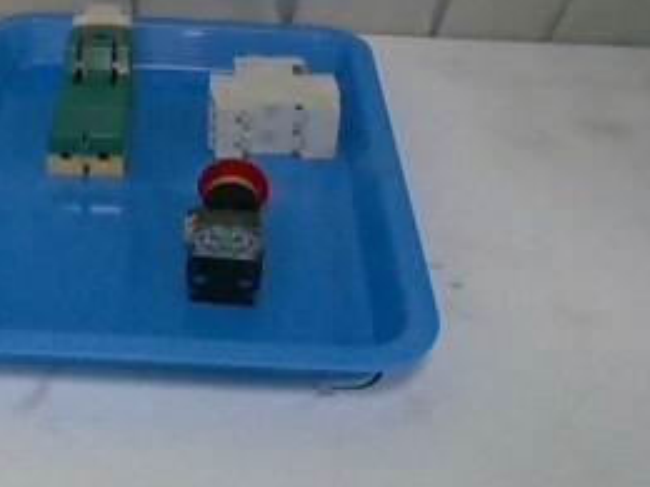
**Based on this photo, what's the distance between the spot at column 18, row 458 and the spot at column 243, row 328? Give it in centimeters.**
12.4 centimeters

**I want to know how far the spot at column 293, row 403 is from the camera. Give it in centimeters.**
45.3 centimeters

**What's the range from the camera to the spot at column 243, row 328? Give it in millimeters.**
484 millimeters

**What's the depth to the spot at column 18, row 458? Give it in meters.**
0.409 meters

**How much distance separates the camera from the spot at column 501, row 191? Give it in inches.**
23.8 inches

